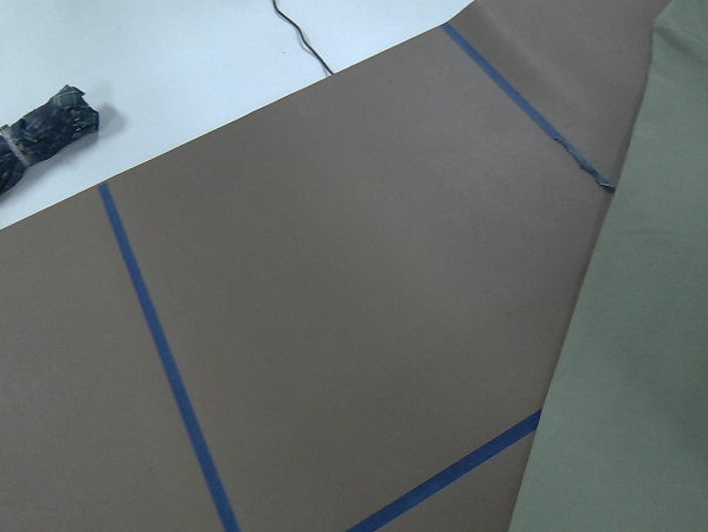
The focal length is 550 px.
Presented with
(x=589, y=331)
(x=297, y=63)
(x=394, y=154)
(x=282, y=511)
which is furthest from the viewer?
(x=297, y=63)

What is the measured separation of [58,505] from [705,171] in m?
0.598

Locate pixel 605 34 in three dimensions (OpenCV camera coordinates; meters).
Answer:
(0.266, -0.245, 0.581)

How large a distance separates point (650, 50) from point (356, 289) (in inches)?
15.77

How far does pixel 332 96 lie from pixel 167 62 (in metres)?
0.328

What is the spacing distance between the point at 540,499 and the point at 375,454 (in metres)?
0.117

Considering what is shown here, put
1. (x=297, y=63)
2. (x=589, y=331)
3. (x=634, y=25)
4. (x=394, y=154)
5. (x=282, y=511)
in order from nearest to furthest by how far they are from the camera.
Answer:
(x=282, y=511), (x=589, y=331), (x=394, y=154), (x=634, y=25), (x=297, y=63)

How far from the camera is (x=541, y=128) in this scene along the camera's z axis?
52.9 cm

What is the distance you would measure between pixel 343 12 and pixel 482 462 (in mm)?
656

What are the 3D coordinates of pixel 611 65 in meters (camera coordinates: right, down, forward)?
(0.262, -0.204, 0.560)

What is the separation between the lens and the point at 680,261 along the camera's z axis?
1.479 feet

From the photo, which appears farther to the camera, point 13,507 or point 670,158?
point 670,158

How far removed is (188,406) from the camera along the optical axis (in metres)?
0.432

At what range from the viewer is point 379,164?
1.731 ft

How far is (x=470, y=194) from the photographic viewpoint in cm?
50.2

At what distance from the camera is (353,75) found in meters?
0.588

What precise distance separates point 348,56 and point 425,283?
1.382 ft

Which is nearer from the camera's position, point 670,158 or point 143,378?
point 143,378

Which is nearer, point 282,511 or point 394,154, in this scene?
point 282,511

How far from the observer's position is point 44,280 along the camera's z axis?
0.501m

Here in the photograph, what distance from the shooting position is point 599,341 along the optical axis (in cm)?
42.5

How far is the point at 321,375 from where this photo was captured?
434 millimetres

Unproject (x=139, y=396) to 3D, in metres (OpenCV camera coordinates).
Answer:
(-0.171, 0.104, 0.439)
